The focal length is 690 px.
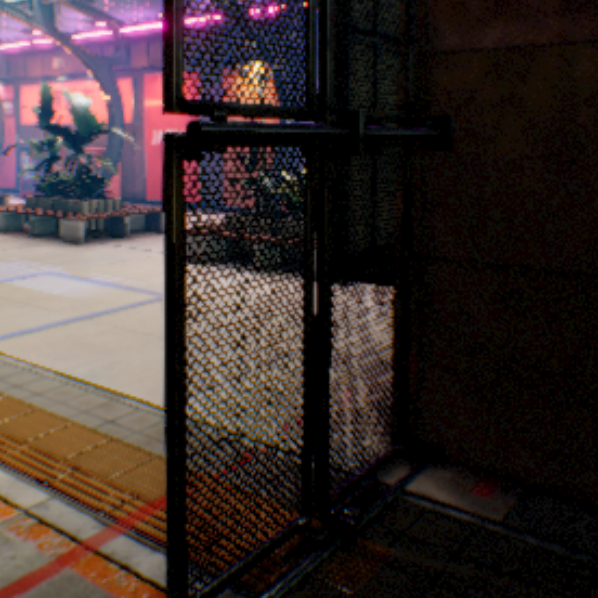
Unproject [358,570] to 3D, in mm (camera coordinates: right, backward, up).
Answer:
(316, -4176, -1475)

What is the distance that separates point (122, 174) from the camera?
24358 mm

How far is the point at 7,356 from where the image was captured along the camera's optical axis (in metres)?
7.71

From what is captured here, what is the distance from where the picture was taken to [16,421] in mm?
6014

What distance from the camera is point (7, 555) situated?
422 centimetres

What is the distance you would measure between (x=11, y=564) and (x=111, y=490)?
0.87 meters

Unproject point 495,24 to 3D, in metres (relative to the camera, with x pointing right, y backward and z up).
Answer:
(1.33, -4.57, 1.89)

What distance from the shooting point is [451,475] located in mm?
5252

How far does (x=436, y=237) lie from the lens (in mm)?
5133

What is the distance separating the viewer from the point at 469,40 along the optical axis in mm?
4691

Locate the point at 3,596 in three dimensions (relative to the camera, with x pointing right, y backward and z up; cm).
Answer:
(-159, -388, -154)

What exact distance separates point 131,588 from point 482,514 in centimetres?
222

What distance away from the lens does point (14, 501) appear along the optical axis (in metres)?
4.78

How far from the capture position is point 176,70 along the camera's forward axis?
2.98 meters

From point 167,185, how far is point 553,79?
278cm
